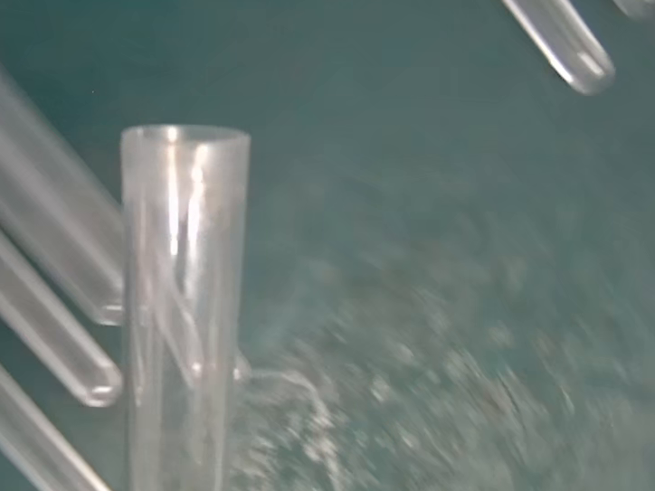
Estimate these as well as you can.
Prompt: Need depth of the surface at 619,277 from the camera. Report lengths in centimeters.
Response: 24.2 centimeters, roughly.

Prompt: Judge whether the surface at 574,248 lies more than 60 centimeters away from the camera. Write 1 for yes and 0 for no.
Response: 0

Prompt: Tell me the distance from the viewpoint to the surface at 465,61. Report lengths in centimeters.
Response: It's about 22.8 centimeters away.

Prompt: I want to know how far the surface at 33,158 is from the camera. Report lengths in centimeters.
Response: The surface at 33,158 sits about 18.1 centimeters away.

